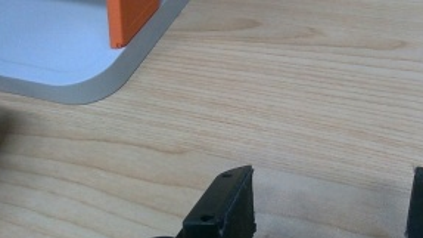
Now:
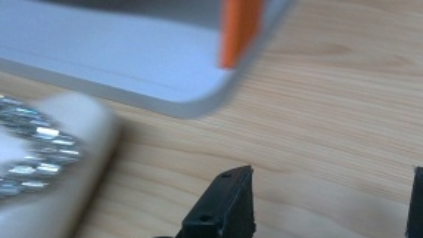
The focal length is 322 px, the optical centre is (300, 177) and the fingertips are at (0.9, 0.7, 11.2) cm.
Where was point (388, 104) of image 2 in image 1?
[296, 76]
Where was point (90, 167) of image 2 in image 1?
out of view
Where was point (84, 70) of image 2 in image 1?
out of view
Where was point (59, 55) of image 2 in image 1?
out of view
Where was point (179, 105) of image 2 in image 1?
[63, 89]
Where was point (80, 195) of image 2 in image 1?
out of view
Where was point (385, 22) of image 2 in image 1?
out of view
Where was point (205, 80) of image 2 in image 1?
[95, 61]
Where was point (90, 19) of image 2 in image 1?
out of view
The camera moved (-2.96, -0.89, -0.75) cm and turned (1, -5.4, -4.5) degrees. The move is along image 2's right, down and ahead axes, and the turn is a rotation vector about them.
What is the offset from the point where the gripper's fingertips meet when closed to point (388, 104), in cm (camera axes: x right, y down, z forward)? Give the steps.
In image 1: (296, 76)
Lens distortion: small
With the camera's turn undone = (296, 76) rotated by (-1, 5.4, 4.5) degrees = (334, 83)
Parallax in x = 334 - 388 = -54 px
Pixels from centre = 334 - 300 = 34 px
Depth = (focal length * move right - pixels from centre * move ahead) / parallax = (322 * (-2.96) - 34 * (-0.75)) / (-54) = (-953.12 - (-25.5)) / (-54) = -927.62 / (-54) = 17.2 cm
Right of the camera = (x - centre x) * depth / focal length = (388 - 300) * 17.2 / 322 = 4.7 cm
Down from the camera = (y - centre y) * depth / focal length = (104 - 177) * 17.2 / 322 = -3.9 cm
From the fingertips = (right, down, depth) - fingertips = (4.7, -3.9, 17.2) - (0.9, 0.7, 11.2) = (3.8, -4.6, 6.0) cm
Between the fingers? no
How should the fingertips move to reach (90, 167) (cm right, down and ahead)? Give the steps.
In image 1: out of view, so can't triangulate
Depth by eye: about 13.2 cm
Right of the camera = (x - centre x) * depth / focal length = (90 - 300) * 13.2 / 322 = -8.6 cm
Down from the camera = (y - centre y) * depth / focal length = (167 - 177) * 13.2 / 322 = -0.4 cm
From the fingertips = (right, down, depth) - fingertips = (-8.6, -0.4, 13.2) - (0.9, 0.7, 11.2) = (-9.5, -1.1, 2.0) cm
Between the fingers? no
